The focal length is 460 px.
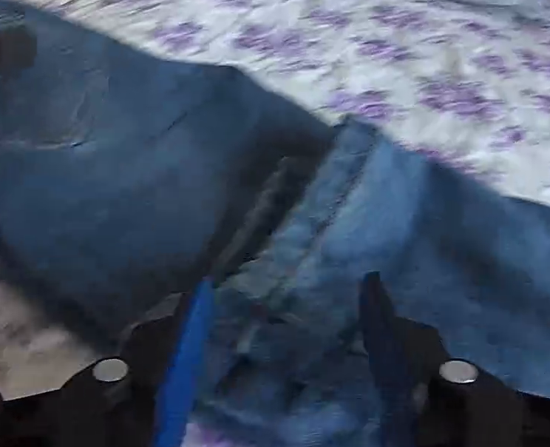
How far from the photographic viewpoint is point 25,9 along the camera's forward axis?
267mm

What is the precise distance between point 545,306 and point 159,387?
0.142 metres

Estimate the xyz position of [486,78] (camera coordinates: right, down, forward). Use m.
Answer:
(0.174, -0.116, 0.332)

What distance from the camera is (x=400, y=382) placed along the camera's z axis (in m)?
0.082

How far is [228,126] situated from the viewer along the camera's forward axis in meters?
0.221

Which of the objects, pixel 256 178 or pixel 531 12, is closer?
pixel 256 178

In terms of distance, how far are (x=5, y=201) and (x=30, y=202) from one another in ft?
0.040

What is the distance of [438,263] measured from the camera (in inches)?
6.50

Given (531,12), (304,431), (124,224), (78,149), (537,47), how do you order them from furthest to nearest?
(531,12)
(537,47)
(78,149)
(124,224)
(304,431)

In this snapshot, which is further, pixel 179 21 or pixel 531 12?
pixel 531 12

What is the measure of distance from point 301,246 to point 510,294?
82 mm

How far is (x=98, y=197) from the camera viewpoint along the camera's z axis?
188 mm

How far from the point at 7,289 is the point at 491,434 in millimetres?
170

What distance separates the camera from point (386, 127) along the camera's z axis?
0.273 metres

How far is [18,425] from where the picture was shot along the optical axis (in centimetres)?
6.7

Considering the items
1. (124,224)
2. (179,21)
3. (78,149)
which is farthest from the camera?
(179,21)

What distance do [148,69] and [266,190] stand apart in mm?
117

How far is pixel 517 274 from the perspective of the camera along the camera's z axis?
158mm

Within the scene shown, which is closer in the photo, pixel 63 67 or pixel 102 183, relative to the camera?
pixel 102 183

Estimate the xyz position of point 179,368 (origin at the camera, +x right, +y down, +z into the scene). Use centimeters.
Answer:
(-1.9, 2.9, 8.6)

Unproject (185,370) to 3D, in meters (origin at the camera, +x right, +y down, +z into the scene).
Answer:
(-0.018, 0.030, 0.089)

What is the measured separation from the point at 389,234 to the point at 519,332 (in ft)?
0.205

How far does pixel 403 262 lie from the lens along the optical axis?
16.4 centimetres
